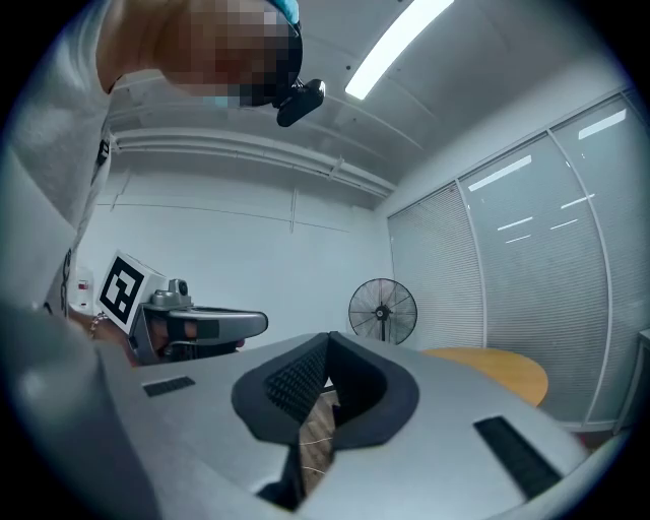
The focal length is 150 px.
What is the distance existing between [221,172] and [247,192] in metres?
0.501

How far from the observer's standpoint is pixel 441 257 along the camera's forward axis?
4.721ft

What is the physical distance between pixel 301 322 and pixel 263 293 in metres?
0.562

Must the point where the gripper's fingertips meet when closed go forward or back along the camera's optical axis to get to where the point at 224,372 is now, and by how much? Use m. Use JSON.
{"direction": "back", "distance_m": 0.056}

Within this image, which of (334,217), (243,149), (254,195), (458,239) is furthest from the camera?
(334,217)

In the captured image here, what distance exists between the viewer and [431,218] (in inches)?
61.64

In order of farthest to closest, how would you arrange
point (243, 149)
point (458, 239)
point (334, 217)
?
point (334, 217), point (243, 149), point (458, 239)

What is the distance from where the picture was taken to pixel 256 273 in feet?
5.456

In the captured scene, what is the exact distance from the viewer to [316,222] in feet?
6.799

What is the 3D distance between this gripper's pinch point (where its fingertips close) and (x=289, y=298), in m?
1.747

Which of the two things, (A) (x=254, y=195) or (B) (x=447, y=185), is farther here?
(A) (x=254, y=195)

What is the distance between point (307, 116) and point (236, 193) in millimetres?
1520

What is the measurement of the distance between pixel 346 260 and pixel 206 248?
5.812 ft

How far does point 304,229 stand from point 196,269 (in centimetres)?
137.8

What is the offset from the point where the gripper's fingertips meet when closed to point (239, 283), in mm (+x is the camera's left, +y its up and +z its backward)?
(947, -221, -1465)

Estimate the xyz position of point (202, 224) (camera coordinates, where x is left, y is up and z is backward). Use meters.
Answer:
(1.432, 0.401, -1.502)

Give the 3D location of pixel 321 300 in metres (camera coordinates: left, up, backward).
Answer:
(0.047, -0.515, -1.899)

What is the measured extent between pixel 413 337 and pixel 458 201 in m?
1.646

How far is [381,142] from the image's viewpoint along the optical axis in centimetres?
210.8

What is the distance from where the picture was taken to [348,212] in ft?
7.636

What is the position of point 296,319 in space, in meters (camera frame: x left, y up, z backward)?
(0.344, -0.712, -1.735)

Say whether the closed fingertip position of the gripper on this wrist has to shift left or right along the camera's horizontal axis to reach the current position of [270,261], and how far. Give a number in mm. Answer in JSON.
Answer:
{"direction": "left", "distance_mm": 633}

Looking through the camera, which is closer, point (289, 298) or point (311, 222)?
point (289, 298)

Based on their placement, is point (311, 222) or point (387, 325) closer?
point (387, 325)

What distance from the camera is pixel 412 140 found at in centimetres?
149.6

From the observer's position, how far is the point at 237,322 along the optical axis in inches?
5.57

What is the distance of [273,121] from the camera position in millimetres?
1802
